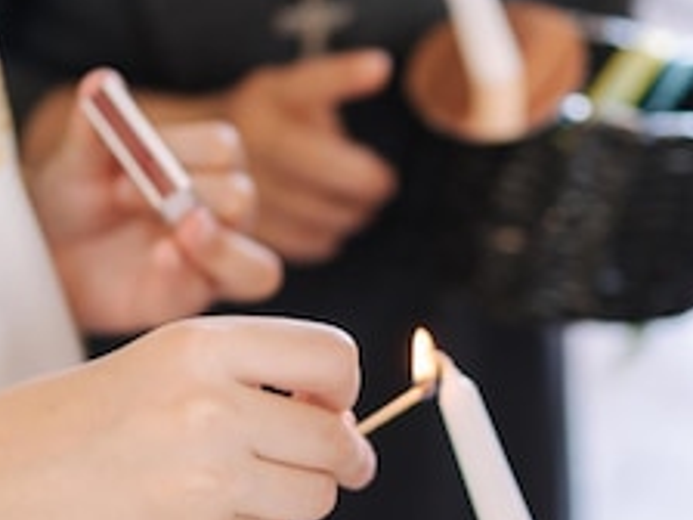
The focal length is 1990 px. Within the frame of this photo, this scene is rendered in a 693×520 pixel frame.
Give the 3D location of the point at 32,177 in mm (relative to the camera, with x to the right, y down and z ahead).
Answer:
(-186, -48, 1192)

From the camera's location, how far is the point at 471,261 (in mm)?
1206

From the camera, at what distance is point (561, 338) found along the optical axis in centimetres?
162

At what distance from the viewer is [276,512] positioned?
77cm

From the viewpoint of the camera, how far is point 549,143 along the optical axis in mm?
1141

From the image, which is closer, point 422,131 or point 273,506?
point 273,506

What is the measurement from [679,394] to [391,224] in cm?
172

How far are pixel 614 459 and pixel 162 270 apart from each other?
200 cm

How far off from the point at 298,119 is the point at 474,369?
0.31m

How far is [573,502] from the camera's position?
67.0 inches

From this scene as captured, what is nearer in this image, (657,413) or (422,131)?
(422,131)

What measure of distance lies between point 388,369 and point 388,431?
5cm

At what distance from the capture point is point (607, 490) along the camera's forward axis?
2910mm

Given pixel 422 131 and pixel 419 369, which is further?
pixel 422 131

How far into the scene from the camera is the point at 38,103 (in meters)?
1.40

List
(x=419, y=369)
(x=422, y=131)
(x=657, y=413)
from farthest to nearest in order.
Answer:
(x=657, y=413)
(x=422, y=131)
(x=419, y=369)

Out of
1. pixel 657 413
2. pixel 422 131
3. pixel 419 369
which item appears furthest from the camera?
pixel 657 413

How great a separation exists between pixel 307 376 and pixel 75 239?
41cm

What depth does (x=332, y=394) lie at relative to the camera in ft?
2.56

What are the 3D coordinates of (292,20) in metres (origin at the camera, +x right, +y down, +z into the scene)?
(-0.04, -0.17, 1.43)

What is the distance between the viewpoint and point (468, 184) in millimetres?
1186

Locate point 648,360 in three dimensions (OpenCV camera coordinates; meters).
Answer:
(0.49, 0.16, 3.22)

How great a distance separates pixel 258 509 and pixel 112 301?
1.23 feet
